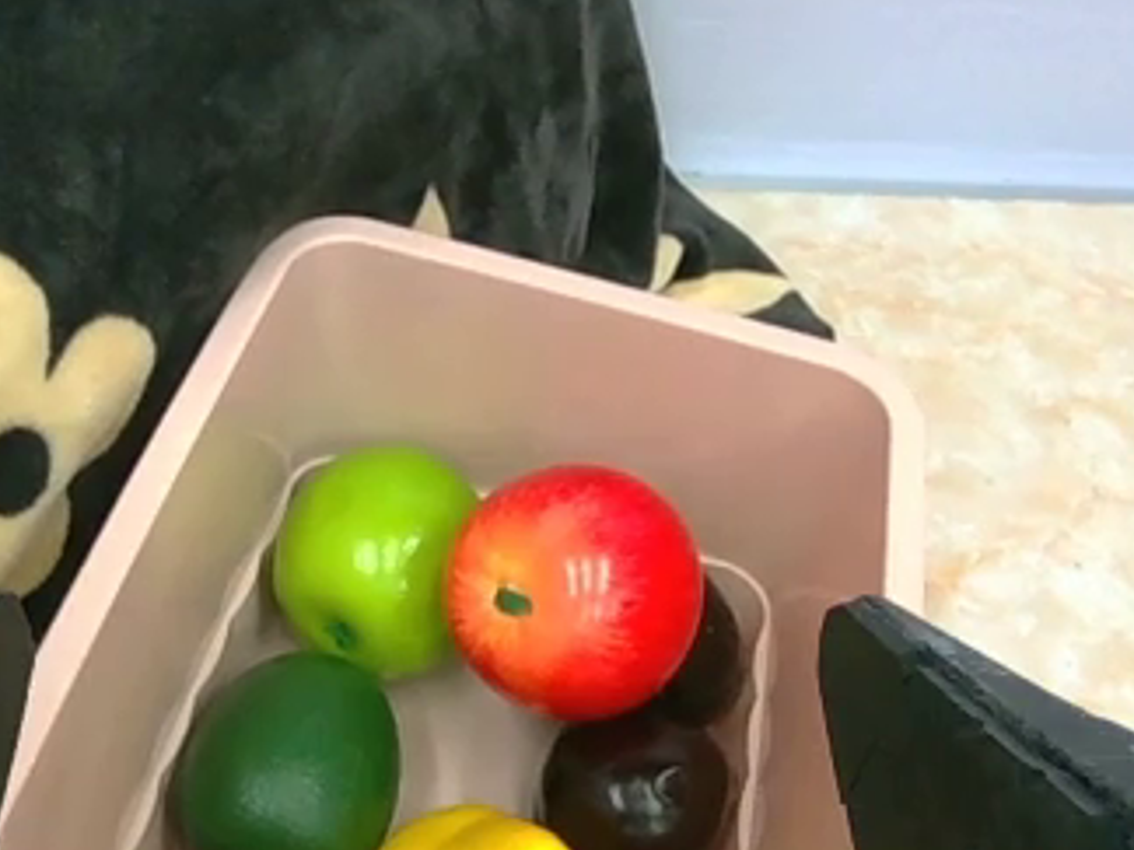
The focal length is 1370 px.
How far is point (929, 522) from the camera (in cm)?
58.3
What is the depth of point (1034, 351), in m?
0.661
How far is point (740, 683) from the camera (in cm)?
46.9
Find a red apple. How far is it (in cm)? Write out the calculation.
Position in the image: (575, 575)
Opposite edges: (459, 537), (690, 639)
Size in pixels = √((690 − 459)² + (639 − 537)²) = 253 px
Actual size ≈ 7.6 cm
Depth = focal length × actual size / size in pixels = 1370 × 7.6 / 253 = 41.2 cm
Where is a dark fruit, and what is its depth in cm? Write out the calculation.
Position in the image: (635, 788)
Opposite edges: (546, 760), (715, 845)
Size in pixels = √((715 − 546)² + (845 − 760)²) = 189 px
Actual size ≈ 5.8 cm
Depth = focal length × actual size / size in pixels = 1370 × 5.8 / 189 = 42.0 cm
